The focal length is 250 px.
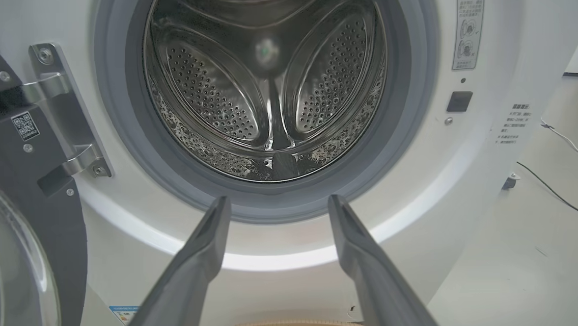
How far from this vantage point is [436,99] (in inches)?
10.60

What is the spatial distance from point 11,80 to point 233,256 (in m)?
0.311

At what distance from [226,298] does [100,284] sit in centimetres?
20.2

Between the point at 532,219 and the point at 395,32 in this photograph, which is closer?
the point at 395,32

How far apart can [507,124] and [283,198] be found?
0.271 metres

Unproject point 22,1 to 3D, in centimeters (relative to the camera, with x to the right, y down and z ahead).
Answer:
(-22.2, -13.7, 18.5)

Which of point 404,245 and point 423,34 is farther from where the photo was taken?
point 404,245

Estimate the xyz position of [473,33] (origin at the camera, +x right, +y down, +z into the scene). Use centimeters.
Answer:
(17.2, -12.1, 23.7)

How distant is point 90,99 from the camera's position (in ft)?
0.782

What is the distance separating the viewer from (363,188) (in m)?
0.321

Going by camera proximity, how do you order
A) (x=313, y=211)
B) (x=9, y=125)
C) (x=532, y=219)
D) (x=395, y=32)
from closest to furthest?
(x=9, y=125) < (x=395, y=32) < (x=313, y=211) < (x=532, y=219)

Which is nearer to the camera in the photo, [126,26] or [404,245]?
[126,26]

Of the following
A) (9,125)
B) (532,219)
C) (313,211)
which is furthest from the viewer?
(532,219)

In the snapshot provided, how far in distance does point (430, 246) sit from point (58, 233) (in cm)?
46.7

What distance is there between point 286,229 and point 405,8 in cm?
28.2

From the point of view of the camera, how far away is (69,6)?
19.6 centimetres

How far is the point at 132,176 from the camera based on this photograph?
0.945ft

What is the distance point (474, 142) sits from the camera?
0.282 meters

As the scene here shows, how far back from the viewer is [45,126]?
0.663 ft

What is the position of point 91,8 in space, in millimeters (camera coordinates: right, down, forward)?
(-169, -133, 200)

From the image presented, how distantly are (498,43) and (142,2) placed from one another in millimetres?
330

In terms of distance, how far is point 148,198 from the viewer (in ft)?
0.994

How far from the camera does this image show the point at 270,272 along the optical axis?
0.366 metres
